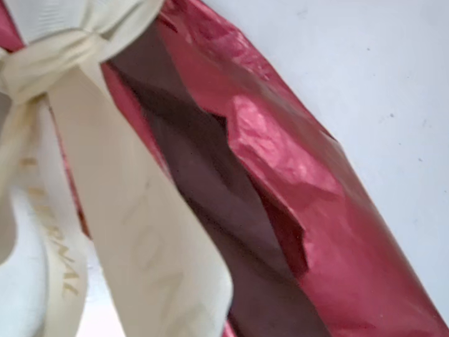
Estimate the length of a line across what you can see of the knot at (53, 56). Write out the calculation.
True size ~ 2.8 cm
Edge pixels: (6, 86), (93, 33)
Apparent size = sqrt((93 - 6)**2 + (86 - 33)**2) = 102 px
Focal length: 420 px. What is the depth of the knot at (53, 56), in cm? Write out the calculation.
Depth = focal length * true size / apparent size = 420 * 2.8 / 102 = 11.5 cm
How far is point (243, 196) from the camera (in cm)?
14.3
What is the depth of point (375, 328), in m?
0.175
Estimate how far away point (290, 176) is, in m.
0.148
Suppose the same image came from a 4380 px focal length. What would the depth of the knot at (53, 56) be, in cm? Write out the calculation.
Depth = focal length * true size / apparent size = 4380 * 2.8 / 102 = 120.2 cm
